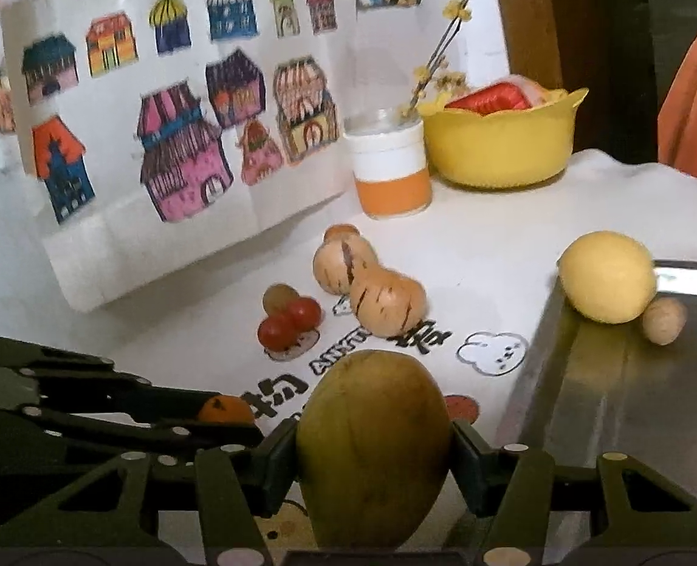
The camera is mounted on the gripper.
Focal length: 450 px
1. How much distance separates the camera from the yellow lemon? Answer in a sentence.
The depth is 22.7 cm.
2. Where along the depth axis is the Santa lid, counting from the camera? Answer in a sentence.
I don't see the Santa lid anywhere in the frame.
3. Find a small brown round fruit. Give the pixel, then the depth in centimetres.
<665, 319>, 20.5 cm
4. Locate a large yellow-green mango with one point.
<372, 447>
